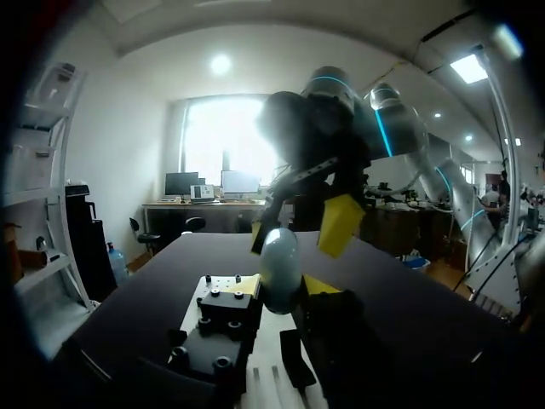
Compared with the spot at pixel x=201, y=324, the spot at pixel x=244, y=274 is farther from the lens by 30 cm.
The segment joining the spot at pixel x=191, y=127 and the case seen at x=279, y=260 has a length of 324 cm.
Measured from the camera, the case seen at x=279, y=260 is 10 cm away.
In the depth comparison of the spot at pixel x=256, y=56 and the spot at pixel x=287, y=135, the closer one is the spot at pixel x=287, y=135.
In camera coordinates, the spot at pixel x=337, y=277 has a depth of 35 cm.
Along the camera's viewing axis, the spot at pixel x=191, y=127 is 258 cm out.
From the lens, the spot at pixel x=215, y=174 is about 276 cm away.
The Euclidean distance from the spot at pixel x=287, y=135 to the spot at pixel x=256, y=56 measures 229 cm.
